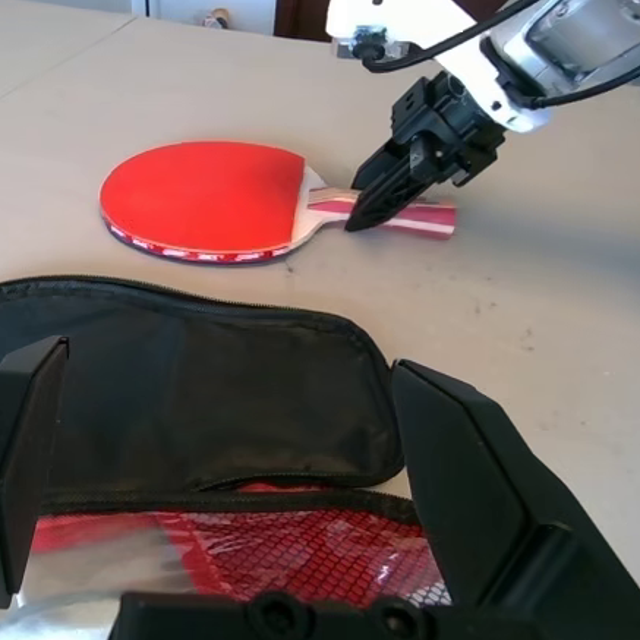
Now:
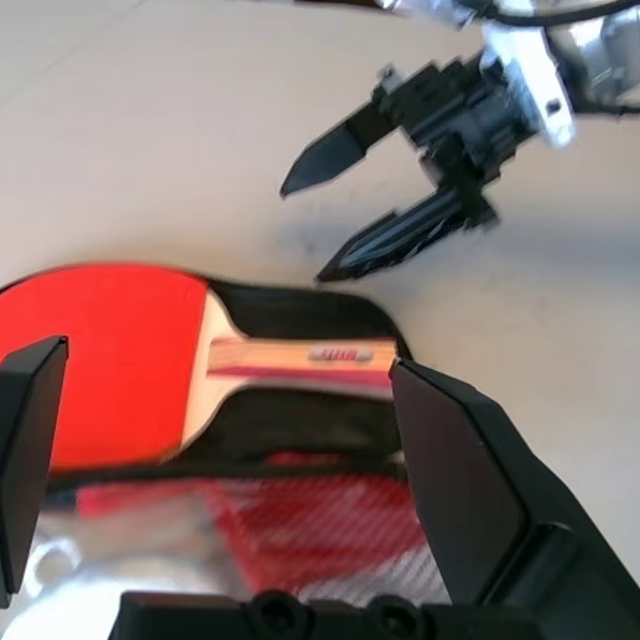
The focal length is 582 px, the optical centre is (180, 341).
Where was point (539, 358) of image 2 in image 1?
[526, 389]
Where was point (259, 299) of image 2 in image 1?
[234, 319]
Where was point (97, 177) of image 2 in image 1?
[67, 191]
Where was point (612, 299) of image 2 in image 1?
[597, 331]
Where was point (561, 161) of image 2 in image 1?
[540, 195]
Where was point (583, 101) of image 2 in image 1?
moved
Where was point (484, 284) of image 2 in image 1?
[467, 312]
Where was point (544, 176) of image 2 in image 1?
[523, 208]
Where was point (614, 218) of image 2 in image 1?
[594, 252]
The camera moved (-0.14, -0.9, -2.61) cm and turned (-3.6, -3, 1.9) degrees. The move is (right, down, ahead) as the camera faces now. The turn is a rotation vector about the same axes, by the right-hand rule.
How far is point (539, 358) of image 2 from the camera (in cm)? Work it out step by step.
In image 1: (526, 389)
Lens distortion: small
With the camera's turn undone = (526, 389) rotated by (3.6, 3, -1.9) degrees = (568, 341)
Shift in x = 568 − 539 = 29 px
Pixels from centre = 568 − 180 = 388 px
Depth = (focal length × move right − pixels from centre × move ahead) / shift = (582 × (-0.14) − 388 × (-2.61)) / 29 = (-81.48 − (-1012.68)) / 29 = 931.2 / 29 = 32.1 cm
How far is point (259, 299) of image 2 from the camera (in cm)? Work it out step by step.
In image 1: (234, 319)
Lens distortion: small
With the camera's turn undone = (234, 319) rotated by (3.6, 3, -1.9) degrees = (264, 280)
Shift in y = 280 − 299 = -19 px
Pixels from centre = 280 − 341 = -61 px
Depth = (focal length × move down − pixels from centre × move ahead) / shift = (582 × (-0.9) − (-61) × (-2.61)) / (-19) = (-523.8 − 159.21) / (-19) = -683.01 / (-19) = 35.9 cm
